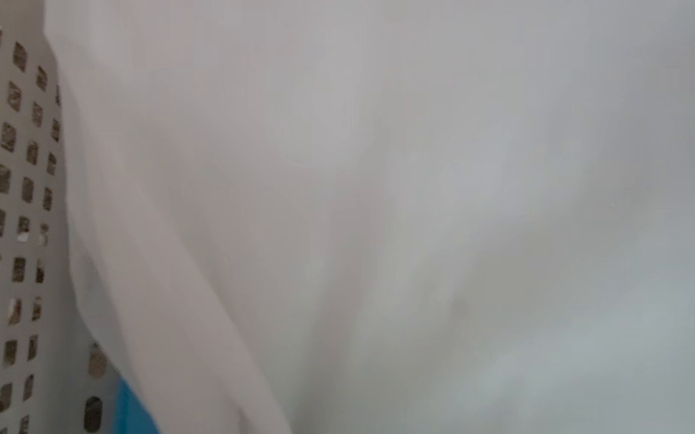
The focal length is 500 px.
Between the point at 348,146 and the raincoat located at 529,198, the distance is 2.8 cm.
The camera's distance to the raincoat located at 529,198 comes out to 8.3 cm.
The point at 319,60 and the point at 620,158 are 4.7 cm apart.
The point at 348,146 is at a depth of 7.7 cm.
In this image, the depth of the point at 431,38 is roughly 8.0 cm.
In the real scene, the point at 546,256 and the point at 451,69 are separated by 3.0 cm, point to point.
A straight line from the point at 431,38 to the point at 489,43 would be 0.9 cm long.
